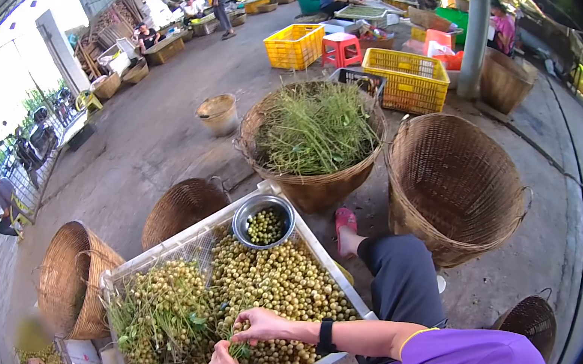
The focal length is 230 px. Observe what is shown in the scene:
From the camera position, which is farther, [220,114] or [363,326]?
[220,114]

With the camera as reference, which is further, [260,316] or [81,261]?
[81,261]

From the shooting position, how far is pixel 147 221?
1.016 metres

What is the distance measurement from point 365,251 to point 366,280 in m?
0.223

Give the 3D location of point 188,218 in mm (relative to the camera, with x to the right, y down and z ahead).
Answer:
(-566, 205, 1173)

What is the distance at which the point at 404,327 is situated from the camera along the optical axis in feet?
1.031

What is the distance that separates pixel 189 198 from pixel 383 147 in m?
0.984

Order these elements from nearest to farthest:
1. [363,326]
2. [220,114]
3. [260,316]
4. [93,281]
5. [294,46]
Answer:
[363,326] < [260,316] < [93,281] < [220,114] < [294,46]

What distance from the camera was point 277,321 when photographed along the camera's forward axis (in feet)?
1.283

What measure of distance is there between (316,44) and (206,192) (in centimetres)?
175.8

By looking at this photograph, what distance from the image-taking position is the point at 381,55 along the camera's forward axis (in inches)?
58.31

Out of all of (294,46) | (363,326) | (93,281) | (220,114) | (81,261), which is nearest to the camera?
(363,326)

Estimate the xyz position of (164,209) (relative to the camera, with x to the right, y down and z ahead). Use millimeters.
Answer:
(-662, 149, 1071)

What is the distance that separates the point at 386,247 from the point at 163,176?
145.0 centimetres

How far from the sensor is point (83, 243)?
849 millimetres

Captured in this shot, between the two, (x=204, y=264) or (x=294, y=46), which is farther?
(x=294, y=46)

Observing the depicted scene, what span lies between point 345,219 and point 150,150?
1.683m

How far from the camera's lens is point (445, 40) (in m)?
1.349

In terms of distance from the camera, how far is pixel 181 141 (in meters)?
1.627

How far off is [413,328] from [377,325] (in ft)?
0.226

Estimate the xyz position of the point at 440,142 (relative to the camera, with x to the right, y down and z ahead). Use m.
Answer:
(0.672, -0.173, 0.869)

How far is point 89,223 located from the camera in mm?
1360

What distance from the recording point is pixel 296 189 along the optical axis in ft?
2.704
